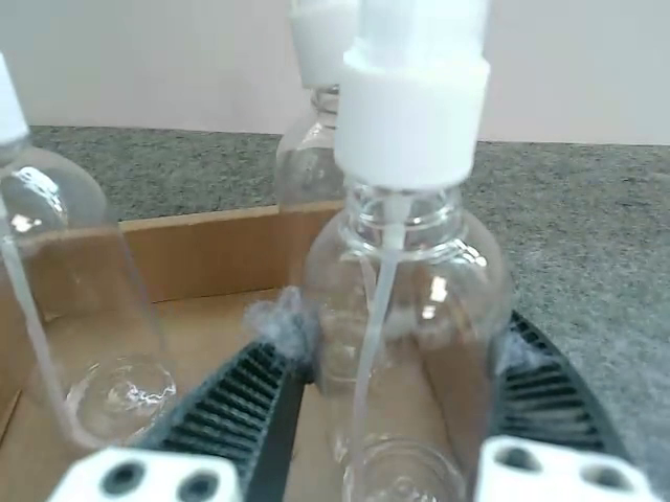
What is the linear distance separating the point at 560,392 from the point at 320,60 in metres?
0.084

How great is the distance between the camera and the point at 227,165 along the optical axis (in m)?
0.293

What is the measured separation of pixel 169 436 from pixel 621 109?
0.310 m

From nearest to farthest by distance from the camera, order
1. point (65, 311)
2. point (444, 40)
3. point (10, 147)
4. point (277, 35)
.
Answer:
point (444, 40) < point (10, 147) < point (65, 311) < point (277, 35)

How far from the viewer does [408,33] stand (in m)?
0.072

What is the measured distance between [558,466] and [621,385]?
126 millimetres

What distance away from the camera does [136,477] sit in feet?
0.243

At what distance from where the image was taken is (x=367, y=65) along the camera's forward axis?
7.8 cm

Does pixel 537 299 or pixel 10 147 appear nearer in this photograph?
pixel 10 147

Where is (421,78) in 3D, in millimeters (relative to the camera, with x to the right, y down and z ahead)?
(14, -27, 74)

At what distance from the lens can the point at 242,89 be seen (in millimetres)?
306

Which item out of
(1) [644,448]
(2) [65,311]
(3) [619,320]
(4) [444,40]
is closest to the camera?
(4) [444,40]

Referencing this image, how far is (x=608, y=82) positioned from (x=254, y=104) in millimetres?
216

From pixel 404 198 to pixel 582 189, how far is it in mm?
214

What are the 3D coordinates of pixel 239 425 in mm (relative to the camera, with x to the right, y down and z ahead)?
(-18, 34, 91)

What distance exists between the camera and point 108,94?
32.0cm

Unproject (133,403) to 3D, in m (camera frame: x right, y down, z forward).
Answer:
(-0.071, 0.054, 0.167)

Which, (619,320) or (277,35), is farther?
(277,35)

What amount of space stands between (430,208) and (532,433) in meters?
0.043

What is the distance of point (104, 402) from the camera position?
16.8cm

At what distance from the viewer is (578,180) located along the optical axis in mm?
269

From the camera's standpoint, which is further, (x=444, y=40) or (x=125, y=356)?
(x=125, y=356)

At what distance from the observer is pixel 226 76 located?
0.991 feet
